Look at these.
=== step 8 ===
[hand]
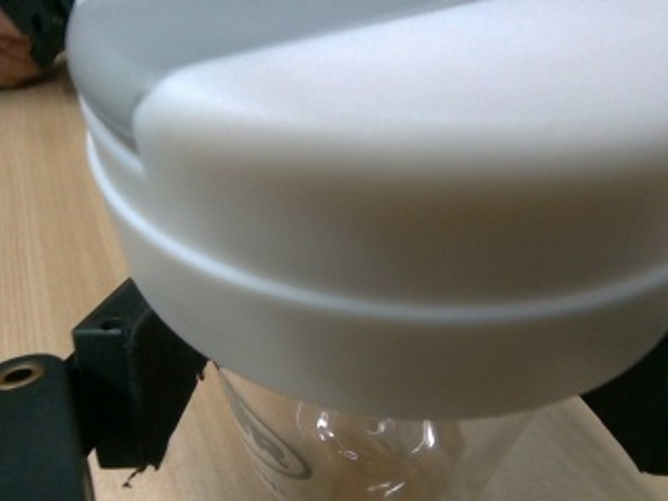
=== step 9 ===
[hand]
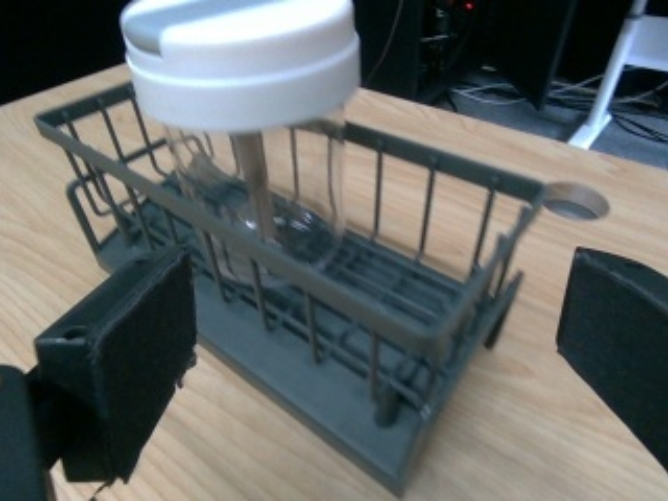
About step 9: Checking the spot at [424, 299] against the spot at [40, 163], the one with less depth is the spot at [424, 299].
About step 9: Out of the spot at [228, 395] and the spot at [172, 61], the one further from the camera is the spot at [228, 395].
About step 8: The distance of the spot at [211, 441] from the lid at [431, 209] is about 0.126m.
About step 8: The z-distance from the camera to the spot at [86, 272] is 0.192m.
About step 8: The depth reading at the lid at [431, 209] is 0.039m.
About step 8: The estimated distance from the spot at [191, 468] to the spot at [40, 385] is 0.085m.
